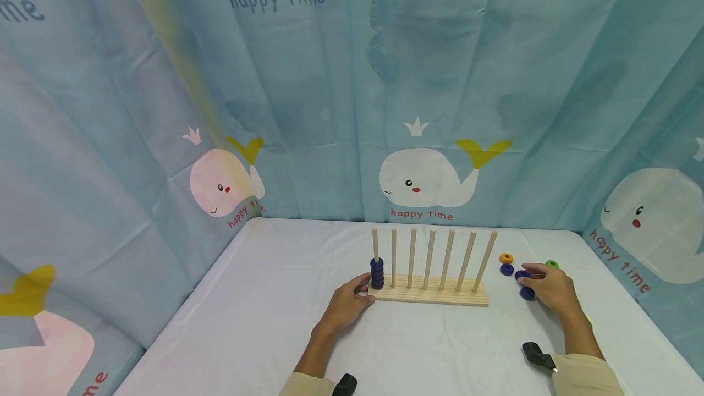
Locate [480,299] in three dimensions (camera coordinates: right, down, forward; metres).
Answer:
(0.269, 0.249, 0.567)

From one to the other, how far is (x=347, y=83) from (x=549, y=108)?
42.1 cm

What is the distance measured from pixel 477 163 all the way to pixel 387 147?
22.2cm

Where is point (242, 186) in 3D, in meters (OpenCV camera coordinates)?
(-0.367, -0.040, 0.801)

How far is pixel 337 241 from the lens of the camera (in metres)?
0.743

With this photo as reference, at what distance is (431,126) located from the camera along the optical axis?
58.8 centimetres

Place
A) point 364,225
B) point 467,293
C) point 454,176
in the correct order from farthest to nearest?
point 364,225
point 454,176
point 467,293

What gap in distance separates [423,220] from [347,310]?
398mm

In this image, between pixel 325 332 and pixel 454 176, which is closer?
pixel 325 332

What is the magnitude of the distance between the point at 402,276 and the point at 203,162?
60.1cm

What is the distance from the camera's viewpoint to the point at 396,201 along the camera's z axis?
74.5 centimetres

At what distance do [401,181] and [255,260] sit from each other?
0.460 metres

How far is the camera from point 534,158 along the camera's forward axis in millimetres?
605

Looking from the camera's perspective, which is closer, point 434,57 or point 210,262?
point 434,57

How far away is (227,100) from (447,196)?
0.614 meters

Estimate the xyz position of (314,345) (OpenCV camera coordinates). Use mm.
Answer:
(-75, 276, 431)

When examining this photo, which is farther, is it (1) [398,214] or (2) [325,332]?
(1) [398,214]

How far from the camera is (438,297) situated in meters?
0.575

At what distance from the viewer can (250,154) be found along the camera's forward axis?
683mm

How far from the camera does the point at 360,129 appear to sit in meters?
0.611

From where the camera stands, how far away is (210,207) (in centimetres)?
69.5

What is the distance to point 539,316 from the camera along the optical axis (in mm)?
534

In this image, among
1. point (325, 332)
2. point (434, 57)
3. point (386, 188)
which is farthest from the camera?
point (386, 188)
